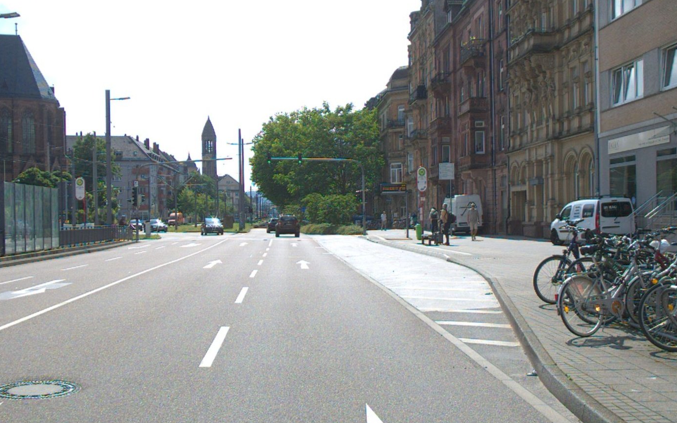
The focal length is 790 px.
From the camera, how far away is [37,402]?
635cm

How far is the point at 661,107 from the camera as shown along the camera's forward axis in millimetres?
29576

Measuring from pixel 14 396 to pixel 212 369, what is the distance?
6.45 feet

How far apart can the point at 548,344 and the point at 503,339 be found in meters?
1.23

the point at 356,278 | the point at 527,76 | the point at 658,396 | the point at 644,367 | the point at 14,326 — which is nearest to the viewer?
the point at 658,396

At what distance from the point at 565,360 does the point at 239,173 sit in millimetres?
73111

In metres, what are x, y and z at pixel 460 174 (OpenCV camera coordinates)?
(9.33, -2.72, 61.18)

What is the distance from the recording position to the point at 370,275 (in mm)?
20462

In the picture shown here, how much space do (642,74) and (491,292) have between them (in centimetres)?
1970

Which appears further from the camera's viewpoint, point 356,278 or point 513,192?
point 513,192

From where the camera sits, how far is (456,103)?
6307 centimetres

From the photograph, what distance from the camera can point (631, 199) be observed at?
3057 centimetres

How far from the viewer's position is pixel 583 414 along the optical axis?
6388 millimetres

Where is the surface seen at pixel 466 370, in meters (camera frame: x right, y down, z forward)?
(1.29, 1.52, 8.05)

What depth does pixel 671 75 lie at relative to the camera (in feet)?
99.4

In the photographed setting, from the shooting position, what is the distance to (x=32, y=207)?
32.6 meters

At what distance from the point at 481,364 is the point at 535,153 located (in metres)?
36.0

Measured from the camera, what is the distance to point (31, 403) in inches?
248

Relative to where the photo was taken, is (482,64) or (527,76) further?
(482,64)

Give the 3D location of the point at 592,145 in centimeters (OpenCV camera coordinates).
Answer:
(1143, -283, 3620)

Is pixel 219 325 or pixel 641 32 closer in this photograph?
pixel 219 325

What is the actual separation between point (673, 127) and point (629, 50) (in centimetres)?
460

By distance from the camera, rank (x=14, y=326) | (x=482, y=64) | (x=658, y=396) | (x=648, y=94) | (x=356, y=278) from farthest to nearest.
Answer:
1. (x=482, y=64)
2. (x=648, y=94)
3. (x=356, y=278)
4. (x=14, y=326)
5. (x=658, y=396)
